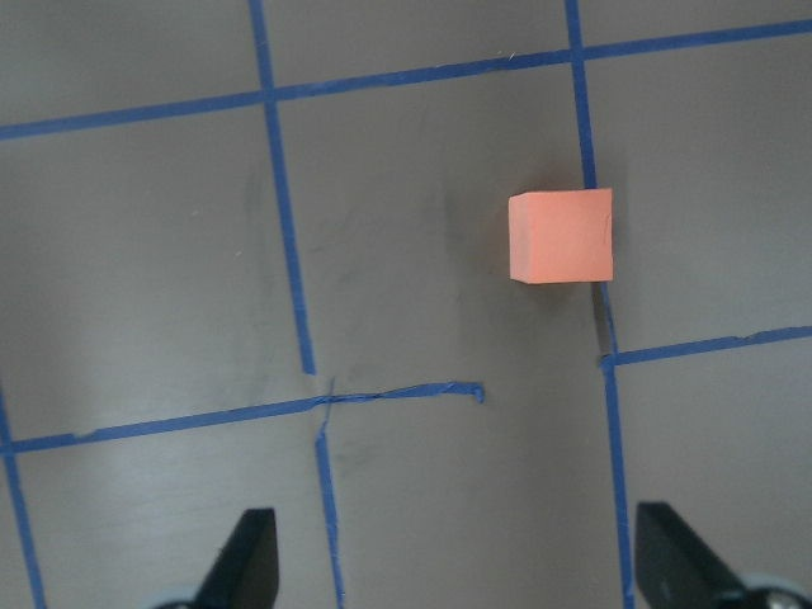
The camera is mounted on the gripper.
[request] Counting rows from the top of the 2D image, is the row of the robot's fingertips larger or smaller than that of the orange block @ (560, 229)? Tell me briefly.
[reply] The row number is larger for the robot's fingertips.
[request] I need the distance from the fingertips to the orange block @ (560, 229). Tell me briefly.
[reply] It measures 28.7 cm.
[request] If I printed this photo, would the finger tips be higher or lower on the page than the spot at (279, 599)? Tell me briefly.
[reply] In the photo, the finger tips appear higher than the spot at (279, 599).
